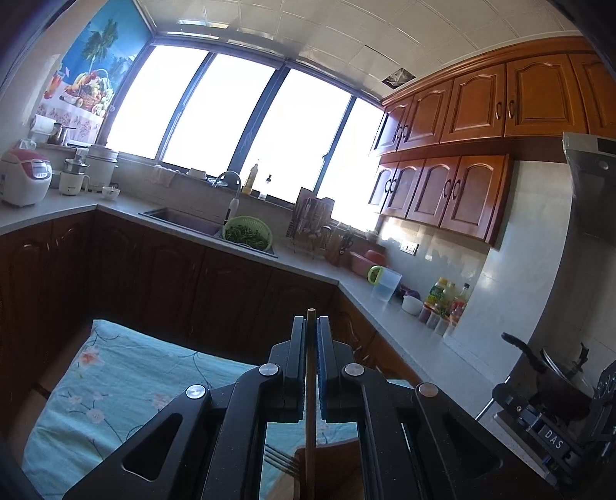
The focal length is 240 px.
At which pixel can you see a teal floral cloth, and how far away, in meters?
(127,389), 0.235 meters

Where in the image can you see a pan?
(554, 381)

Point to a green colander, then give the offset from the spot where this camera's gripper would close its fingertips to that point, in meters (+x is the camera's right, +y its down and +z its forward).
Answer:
(248, 234), offset (-0.365, -0.201, 1.278)

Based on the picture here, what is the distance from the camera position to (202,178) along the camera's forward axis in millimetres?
1592

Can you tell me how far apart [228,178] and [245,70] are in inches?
38.83

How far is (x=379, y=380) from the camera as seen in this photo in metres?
0.072

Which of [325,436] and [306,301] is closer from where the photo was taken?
[325,436]

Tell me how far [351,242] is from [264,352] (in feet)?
3.503

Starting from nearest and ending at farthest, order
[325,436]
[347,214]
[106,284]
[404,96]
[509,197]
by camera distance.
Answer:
[325,436]
[509,197]
[106,284]
[404,96]
[347,214]

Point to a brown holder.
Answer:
[339,458]

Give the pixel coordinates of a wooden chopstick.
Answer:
(310, 431)

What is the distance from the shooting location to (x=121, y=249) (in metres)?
0.960

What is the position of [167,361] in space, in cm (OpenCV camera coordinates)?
(-24.5, 17.2, 33.6)

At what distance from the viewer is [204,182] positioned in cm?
155.4

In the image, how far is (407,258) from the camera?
1.686 meters

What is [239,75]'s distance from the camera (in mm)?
1473

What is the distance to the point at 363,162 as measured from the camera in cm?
196.9

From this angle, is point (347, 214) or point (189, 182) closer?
point (189, 182)

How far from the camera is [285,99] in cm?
163.6

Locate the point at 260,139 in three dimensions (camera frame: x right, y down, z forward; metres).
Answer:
(-0.389, -0.974, 1.710)

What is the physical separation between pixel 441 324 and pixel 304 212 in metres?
1.207

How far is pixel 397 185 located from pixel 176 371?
1704 millimetres
